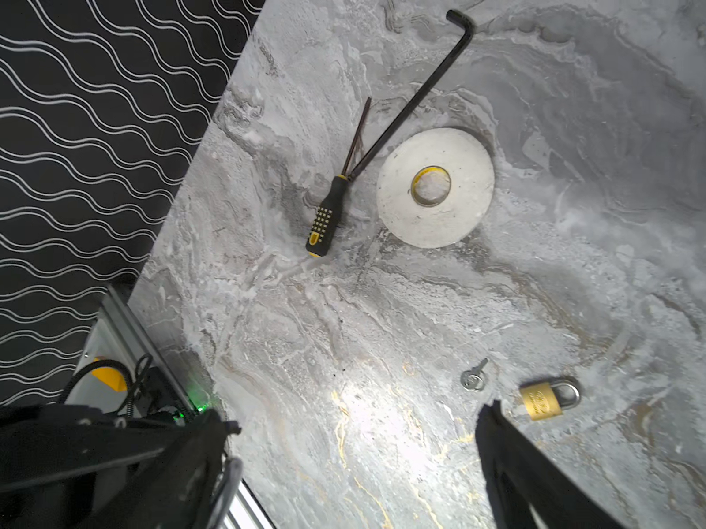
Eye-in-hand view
Input: Please report the distance between the lens and the black hex key seen at [418, 97]. Tell me briefly.
Output: About 326 millimetres.
Input: Is the separation between the white tape roll seen at [435, 185] and the camera under 670 millimetres? Return a boolean.
Output: True
Input: What's the depth to pixel [210, 341]? Tell me briefly.
Output: 435 millimetres, roughly.
Input: Work out whether the black-and-yellow screwdriver seen at [324, 219] or the small brass padlock seen at [545, 398] is the more distant one. Tell me briefly.
Output: The black-and-yellow screwdriver lies farther out.
Input: Estimate the camera's range to the small silver key seen at [475, 378]. Tell me briefly.
Output: 279 millimetres or so.
